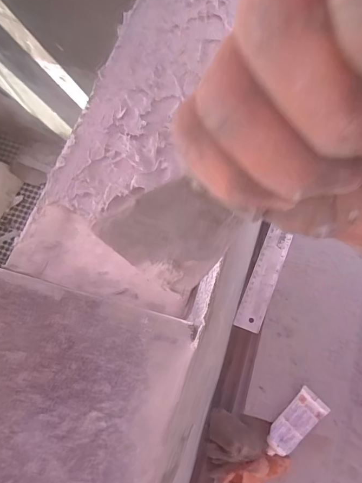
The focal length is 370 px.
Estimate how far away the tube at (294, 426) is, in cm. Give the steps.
Endpoints: (318, 398), (267, 453)
Physical span ≈ 10.1 cm
Span in pixels = √((318 − 267)² + (453 − 398)²) = 75 px
Depth = focal length × physical span ÷ span in pixels = 370 × 10.1 ÷ 75 = 49.8 cm
